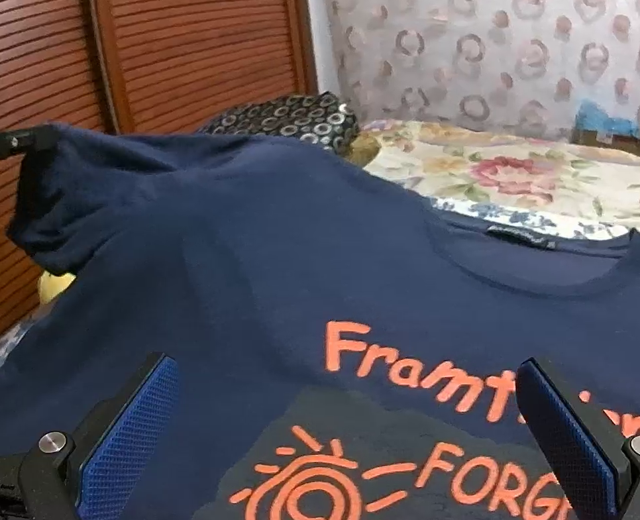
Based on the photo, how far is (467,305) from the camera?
258 mm

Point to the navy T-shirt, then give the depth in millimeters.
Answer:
[359, 277], 291 millimeters

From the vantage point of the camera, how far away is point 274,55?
1.160 metres

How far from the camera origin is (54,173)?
245 mm

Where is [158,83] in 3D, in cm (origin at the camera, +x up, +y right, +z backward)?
(40.4, -38.4, -83.5)

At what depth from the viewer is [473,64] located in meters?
1.809

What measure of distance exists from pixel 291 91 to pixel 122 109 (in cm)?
65.2

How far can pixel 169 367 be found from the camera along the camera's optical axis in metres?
0.106

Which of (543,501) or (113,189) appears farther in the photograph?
(113,189)

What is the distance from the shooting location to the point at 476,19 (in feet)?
5.483

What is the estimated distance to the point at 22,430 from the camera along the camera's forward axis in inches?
7.46

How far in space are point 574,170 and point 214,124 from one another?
1.086 meters

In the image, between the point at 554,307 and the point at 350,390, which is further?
the point at 554,307

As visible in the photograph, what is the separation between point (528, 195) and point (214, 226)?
0.929 metres

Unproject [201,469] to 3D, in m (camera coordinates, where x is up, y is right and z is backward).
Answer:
(-0.108, -0.062, -0.184)

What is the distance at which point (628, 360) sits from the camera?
0.620ft

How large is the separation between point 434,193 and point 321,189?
75.8cm
